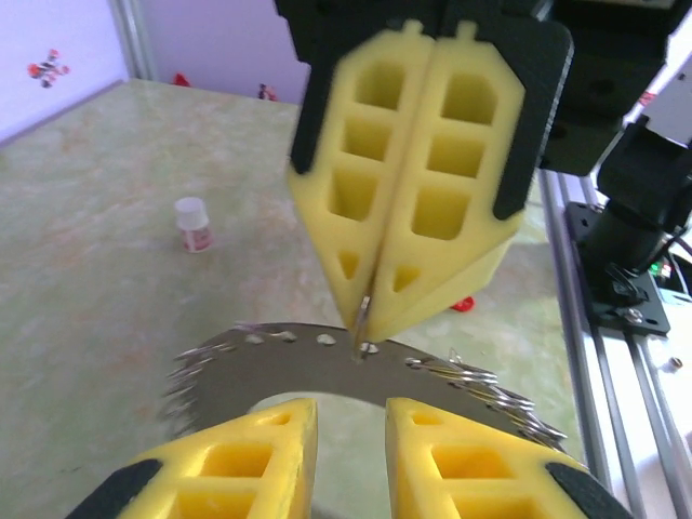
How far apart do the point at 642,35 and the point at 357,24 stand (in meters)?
0.07

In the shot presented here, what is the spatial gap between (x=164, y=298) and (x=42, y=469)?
0.503 ft

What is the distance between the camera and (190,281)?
40.1 cm

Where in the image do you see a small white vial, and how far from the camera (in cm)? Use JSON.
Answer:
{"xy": [195, 225], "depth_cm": 41.0}

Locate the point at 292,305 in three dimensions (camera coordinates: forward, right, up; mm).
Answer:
(388, -49, -42)

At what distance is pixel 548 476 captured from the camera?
0.199 ft

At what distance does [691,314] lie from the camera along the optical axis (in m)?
0.41

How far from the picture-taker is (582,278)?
434mm

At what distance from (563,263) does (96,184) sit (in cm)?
54.9

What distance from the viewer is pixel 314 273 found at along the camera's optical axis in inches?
16.56

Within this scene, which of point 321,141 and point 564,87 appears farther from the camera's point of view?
point 564,87

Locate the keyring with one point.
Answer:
(270,368)

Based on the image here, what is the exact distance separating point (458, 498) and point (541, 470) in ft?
0.05

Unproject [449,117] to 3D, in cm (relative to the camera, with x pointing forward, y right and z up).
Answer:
(9.2, 2.2, 3.1)

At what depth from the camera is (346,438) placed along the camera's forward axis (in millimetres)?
299

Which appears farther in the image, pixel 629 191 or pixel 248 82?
pixel 248 82

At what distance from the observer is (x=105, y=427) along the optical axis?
11.56 inches

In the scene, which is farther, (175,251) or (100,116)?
(100,116)

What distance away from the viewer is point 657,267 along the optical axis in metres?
0.46
